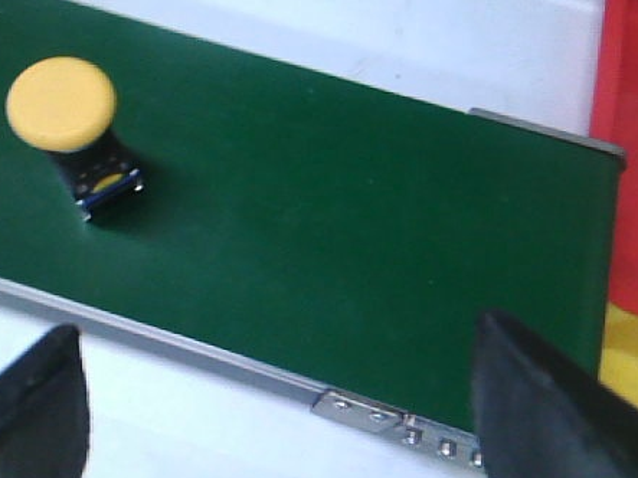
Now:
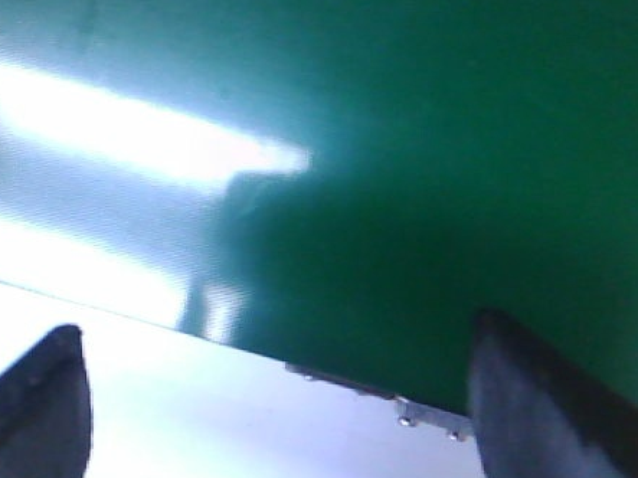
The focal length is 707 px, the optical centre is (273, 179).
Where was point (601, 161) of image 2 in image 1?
[527, 258]
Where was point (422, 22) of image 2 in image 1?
[409, 169]
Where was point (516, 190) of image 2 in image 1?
[475, 273]
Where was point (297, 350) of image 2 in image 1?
[334, 376]
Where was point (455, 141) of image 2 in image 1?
[434, 241]
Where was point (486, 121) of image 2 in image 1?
[452, 230]
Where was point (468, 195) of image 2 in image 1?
[445, 275]
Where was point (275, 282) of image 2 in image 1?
[319, 328]
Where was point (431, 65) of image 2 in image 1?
[416, 194]
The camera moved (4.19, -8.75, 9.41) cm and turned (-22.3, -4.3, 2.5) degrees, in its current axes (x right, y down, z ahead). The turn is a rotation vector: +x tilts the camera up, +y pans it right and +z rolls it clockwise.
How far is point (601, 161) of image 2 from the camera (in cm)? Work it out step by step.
Match in image 1: (527, 258)
Lens distortion: small
Corrected for the turn = (527, 258) rotated by (22.3, 4.3, -2.5) degrees = (597, -38)
Parallax in y = -38 - 161 = -199 px
Pixels from centre = -38 - 179 = -217 px
Depth = (focal length * move down - pixels from centre * move ahead) / parallax = (707 * (-8.75) - (-217) * 9.41) / (-199) = (-6186.25 - (-2041.97)) / (-199) = -4144.28 / (-199) = 20.8 cm
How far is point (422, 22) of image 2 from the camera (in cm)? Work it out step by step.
Match in image 1: (409, 169)
Lens distortion: small
Corrected for the turn = (409, 169) rotated by (22.3, 4.3, -2.5) degrees = (473, -134)
Parallax in y = -134 - 22 = -156 px
Pixels from centre = -134 - 179 = -313 px
Depth = (focal length * move down - pixels from centre * move ahead) / parallax = (707 * (-8.75) - (-313) * 9.41) / (-156) = (-6186.25 - (-2945.33)) / (-156) = -3240.92 / (-156) = 20.8 cm
